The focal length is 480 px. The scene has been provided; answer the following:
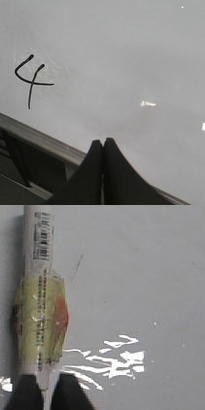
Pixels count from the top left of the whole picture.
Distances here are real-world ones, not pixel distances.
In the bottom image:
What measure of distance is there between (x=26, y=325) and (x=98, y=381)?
0.06m

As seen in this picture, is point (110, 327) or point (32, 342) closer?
point (32, 342)

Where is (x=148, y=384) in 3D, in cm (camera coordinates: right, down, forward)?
(2.5, 4.3, 28.0)

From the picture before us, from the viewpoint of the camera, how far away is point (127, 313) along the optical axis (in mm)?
279

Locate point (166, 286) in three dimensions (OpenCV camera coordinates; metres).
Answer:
(0.037, -0.013, 0.287)

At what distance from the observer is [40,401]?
100 mm

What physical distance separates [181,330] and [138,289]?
1.38 inches

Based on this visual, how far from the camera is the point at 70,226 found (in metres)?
0.27

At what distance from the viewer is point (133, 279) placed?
0.921 feet

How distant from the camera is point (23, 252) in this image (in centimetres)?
24.2

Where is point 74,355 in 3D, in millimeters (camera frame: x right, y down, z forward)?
(-16, 27, 268)

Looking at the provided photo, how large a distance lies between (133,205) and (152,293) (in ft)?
0.17

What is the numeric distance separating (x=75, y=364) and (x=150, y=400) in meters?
0.05

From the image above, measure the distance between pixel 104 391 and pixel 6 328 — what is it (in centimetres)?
6.5

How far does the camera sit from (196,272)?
29.3 cm

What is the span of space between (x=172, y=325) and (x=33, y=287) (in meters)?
0.09

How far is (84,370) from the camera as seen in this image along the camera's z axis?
0.27 metres

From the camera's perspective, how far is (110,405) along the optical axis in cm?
27.2

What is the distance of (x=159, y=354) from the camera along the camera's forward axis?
0.28m
